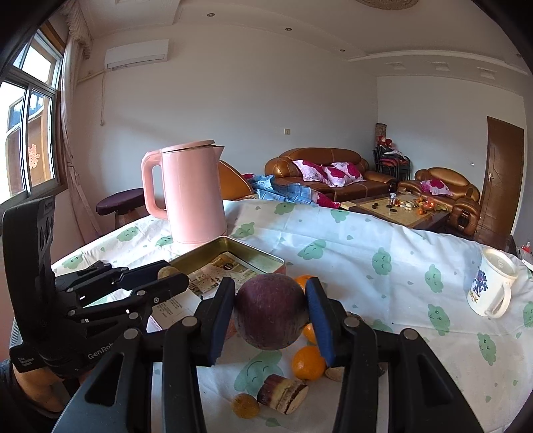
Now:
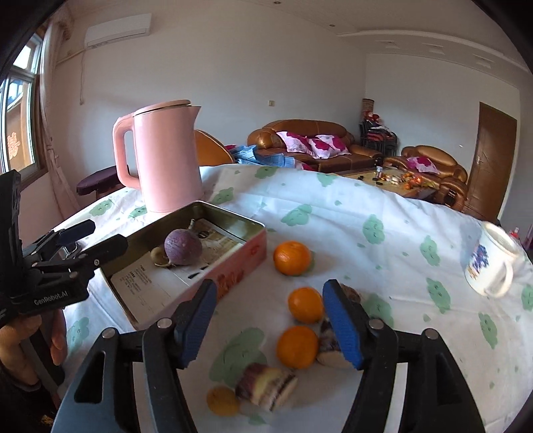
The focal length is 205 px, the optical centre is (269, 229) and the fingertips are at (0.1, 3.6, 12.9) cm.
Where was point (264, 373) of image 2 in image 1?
[281, 382]
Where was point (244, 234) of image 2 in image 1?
[265, 267]
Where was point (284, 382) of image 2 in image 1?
[297, 390]
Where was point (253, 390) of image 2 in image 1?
[272, 395]
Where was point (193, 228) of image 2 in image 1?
[219, 261]
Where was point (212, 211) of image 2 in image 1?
[236, 246]
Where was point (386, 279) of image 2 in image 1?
[390, 306]
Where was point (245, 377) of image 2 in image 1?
[265, 385]
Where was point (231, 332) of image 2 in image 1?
[254, 351]
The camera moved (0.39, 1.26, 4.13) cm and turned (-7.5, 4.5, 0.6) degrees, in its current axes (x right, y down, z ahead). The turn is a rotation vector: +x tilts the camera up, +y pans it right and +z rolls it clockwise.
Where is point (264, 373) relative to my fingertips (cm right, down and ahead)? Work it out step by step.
In image 1: (281, 382)
Lens distortion: too large to triangulate
Depth ≈ 12.2 cm
Right of the camera ≈ -0.3 cm
Down from the camera ≈ 10.5 cm
From the fingertips = (right, down, depth) - fingertips = (-0.3, 10.5, 12.2) - (0.1, 3.6, 12.9) = (-0.4, 6.9, -0.7) cm
Would closing now pinch that exact spot? no
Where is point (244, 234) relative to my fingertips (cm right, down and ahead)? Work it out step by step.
In image 1: (265, 267)
Lens distortion: small
Corrected for the turn = (265, 267) rotated by (7.5, -4.5, -0.6) degrees = (249, 240)
Shift in y = 240 - 234 = 6 px, too small to triangulate
Depth ≈ 30.5 cm
Right of the camera = (x - centre x) × depth / focal length = (244 - 269) × 30.5 / 205 = -3.7 cm
Down from the camera = (y - centre y) × depth / focal length = (234 - 229) × 30.5 / 205 = 0.7 cm
From the fingertips = (right, down, depth) - fingertips = (-3.7, 0.7, 30.5) - (0.1, 3.6, 12.9) = (-3.8, -2.9, 17.6) cm
Would closing now pinch that exact spot? no
